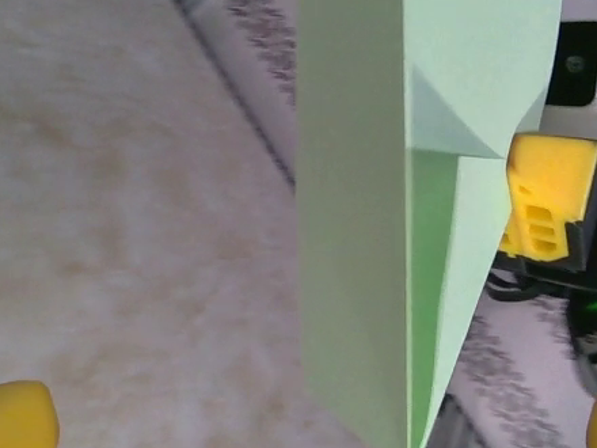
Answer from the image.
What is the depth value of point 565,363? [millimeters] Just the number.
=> 703
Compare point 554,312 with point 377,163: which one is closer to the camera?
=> point 377,163
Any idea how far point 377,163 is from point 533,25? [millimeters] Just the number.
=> 91
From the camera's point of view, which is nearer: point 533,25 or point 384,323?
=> point 384,323
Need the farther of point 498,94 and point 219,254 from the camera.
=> point 219,254
